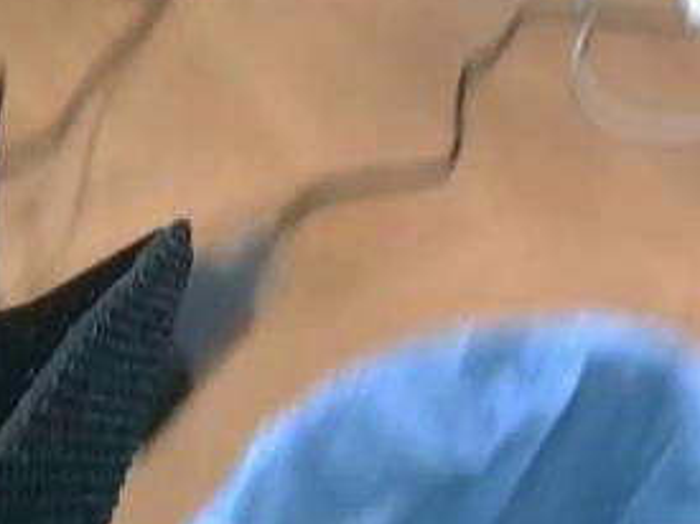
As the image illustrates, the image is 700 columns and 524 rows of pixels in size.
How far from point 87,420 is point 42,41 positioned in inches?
35.19

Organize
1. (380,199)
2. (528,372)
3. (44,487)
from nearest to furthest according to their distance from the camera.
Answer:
(44,487) < (528,372) < (380,199)

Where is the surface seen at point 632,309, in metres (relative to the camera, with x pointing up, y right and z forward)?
(-0.030, 0.238, 0.665)

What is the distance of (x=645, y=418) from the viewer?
0.28 m

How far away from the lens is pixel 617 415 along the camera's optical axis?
28.3cm

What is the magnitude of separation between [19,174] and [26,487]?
73.8cm

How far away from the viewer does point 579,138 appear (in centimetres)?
82.1

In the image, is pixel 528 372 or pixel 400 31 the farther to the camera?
pixel 400 31

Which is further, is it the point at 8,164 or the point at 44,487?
the point at 8,164

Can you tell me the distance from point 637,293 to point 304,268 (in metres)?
0.28

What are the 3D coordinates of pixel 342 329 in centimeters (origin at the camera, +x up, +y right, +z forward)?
(-4.0, -0.3, 65.6)

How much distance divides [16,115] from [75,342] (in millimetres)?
795

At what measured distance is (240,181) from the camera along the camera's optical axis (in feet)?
2.54

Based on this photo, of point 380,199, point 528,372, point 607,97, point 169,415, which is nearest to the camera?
point 528,372

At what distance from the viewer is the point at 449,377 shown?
0.28 m

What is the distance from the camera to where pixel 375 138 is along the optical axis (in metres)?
0.82

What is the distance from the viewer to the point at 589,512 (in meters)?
0.30

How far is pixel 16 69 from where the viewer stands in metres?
0.90

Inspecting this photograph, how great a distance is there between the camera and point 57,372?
0.337ft

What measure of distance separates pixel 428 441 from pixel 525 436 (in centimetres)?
3.6

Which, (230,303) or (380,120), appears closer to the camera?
(230,303)

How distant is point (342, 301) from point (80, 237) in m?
0.23

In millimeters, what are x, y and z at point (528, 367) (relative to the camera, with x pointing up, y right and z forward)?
(-28, 64, 284)
